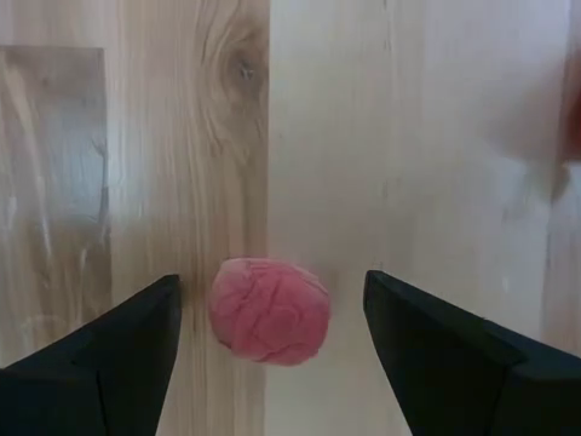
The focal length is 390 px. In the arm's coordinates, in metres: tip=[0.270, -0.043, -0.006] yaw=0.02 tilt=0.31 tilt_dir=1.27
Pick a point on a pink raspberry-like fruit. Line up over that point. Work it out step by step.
Pink raspberry-like fruit: pixel (269, 313)
Where the gripper would land: (271, 290)
Offset right in the picture: about -0.003 m
Offset up in the picture: about -0.002 m
Picture right, in the arm's axes = (cos(yaw), sin(yaw)) = (cos(0.02), sin(0.02)) = (1.000, 0.020)
Picture up, in the arm's axes = (-sin(yaw), cos(yaw)) = (-0.020, 1.000)
Move = offset right * picture right + offset up * picture up = -0.003 * (1.000, 0.020) + (-0.002) * (-0.020, 1.000) = (-0.003, -0.002) m
Goal = tip + move = (0.270, -0.043) + (-0.003, -0.002) = (0.267, -0.045) m
Distance to move = sqrt((-0.003)^2 + (-0.002)^2) = 0.004 m
Already lined up (within 0.02 m)? 0.004 < 0.02, so yes
